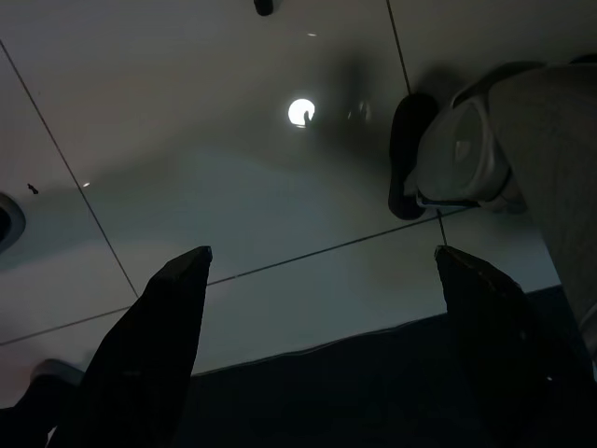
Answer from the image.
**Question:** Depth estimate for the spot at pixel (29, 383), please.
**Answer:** It's about 31.4 in away.

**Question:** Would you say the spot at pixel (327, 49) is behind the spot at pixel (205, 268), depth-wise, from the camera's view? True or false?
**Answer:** True

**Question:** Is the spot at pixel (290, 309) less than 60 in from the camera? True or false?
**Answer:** True

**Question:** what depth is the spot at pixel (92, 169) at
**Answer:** The depth is 25.0 in.

